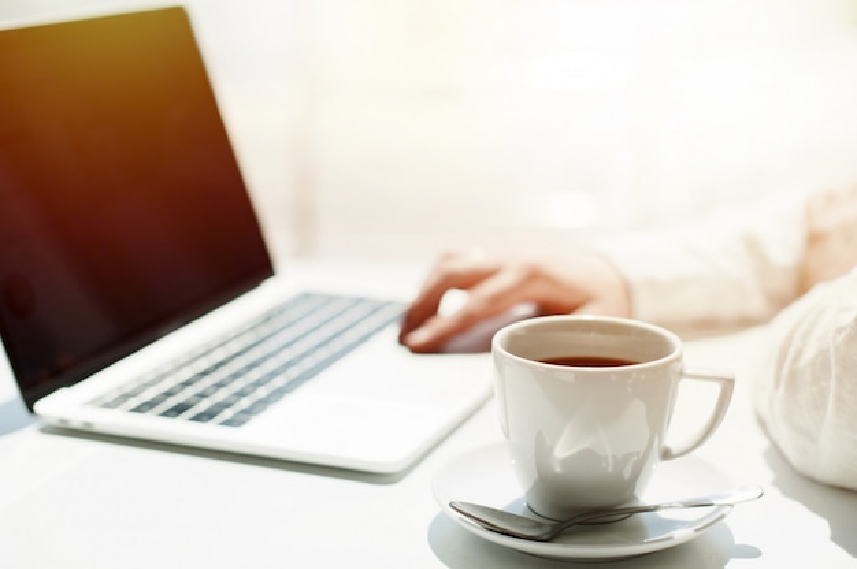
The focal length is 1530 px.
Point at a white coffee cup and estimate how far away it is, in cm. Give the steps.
Location: (590, 406)
Opposite edges: (503, 423), (733, 385)
Span in pixels = √((733 − 503)² + (423 − 385)²) = 233 px
Physical span ≈ 11.3 cm
Depth = focal length × physical span ÷ span in pixels = 1530 × 11.3 ÷ 233 = 74.2 cm
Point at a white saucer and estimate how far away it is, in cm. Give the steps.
Location: (589, 539)
Opposite edges: (436, 495), (723, 517)
Span in pixels = √((723 − 436)² + (517 − 495)²) = 288 px
Physical span ≈ 14.5 cm
Depth = focal length × physical span ÷ span in pixels = 1530 × 14.5 ÷ 288 = 77.0 cm
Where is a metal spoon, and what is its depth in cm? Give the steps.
Location: (592, 516)
Opposite edges: (452, 508), (761, 494)
Span in pixels = √((761 − 452)² + (508 − 494)²) = 309 px
Physical span ≈ 14.9 cm
Depth = focal length × physical span ÷ span in pixels = 1530 × 14.9 ÷ 309 = 73.8 cm
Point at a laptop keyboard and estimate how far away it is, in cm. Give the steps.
Location: (258, 361)
Opposite edges: (99, 405), (400, 304)
Span in pixels = √((400 − 99)² + (405 − 304)²) = 317 px
Physical span ≈ 20.1 cm
Depth = focal length × physical span ÷ span in pixels = 1530 × 20.1 ÷ 317 = 97.0 cm
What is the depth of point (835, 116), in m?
1.328
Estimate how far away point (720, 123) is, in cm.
142.6
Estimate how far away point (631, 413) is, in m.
0.734
